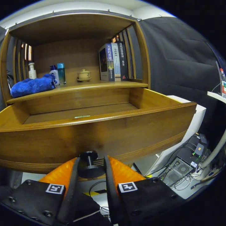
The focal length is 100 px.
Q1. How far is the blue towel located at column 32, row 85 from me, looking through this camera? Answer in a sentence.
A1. The estimated depth of the blue towel located at column 32, row 85 from the camera is 264 mm.

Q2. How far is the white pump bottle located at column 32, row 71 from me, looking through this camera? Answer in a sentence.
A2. The estimated depth of the white pump bottle located at column 32, row 71 from the camera is 396 mm.

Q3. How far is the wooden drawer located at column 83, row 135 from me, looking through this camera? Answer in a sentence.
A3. The estimated depth of the wooden drawer located at column 83, row 135 from the camera is 126 mm.

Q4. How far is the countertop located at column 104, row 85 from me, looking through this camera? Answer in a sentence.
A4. The estimated depth of the countertop located at column 104, row 85 from the camera is 339 mm.

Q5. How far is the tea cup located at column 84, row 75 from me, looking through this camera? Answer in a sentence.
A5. The estimated depth of the tea cup located at column 84, row 75 from the camera is 556 mm.

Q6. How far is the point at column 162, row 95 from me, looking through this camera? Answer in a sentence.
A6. The estimated depth of the point at column 162, row 95 from the camera is 298 mm.

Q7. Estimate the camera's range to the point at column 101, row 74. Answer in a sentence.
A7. The point at column 101, row 74 has a depth from the camera of 614 mm.

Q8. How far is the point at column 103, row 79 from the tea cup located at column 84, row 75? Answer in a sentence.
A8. From the point at column 103, row 79 to the tea cup located at column 84, row 75 it is 117 mm.

